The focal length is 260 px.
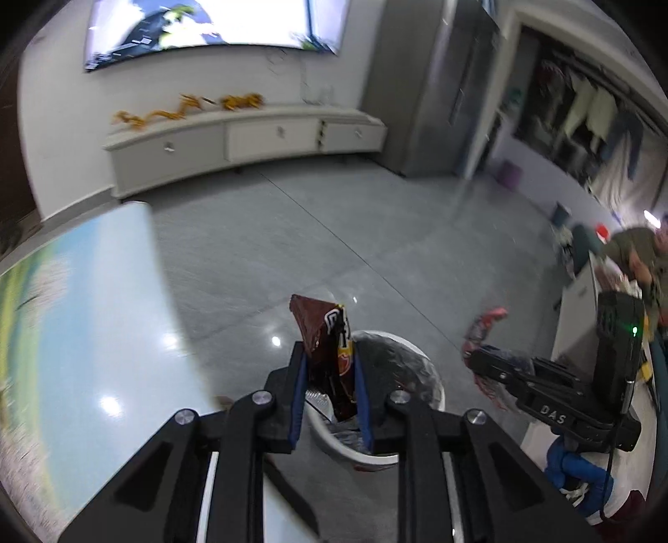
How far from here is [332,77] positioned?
1434 mm

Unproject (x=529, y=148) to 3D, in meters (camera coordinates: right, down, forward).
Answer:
(2.800, -1.876, 2.427)

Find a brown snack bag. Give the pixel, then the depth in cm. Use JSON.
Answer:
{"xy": [324, 333], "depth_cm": 10.7}

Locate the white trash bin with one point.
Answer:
(393,369)

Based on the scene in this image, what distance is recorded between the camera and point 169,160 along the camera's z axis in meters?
0.968

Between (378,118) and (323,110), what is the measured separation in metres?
0.532

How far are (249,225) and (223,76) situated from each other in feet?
3.141

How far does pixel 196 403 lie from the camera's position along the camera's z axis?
6.30 inches

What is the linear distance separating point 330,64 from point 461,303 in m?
1.753

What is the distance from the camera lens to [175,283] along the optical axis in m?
0.781

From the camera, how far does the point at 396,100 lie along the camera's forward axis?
150.0cm

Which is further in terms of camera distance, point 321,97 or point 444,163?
point 444,163

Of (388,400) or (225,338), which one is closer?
(388,400)

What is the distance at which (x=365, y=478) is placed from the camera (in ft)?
1.596

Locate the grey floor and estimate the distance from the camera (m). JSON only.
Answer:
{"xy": [334, 234], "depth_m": 1.119}

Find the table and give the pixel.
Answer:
(104, 312)

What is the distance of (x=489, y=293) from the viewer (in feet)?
3.450

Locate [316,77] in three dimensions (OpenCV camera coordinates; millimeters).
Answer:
(-99, -1415, 1368)

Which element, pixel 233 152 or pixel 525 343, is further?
pixel 233 152

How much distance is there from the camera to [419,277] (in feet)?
3.349

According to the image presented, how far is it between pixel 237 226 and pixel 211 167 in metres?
0.444
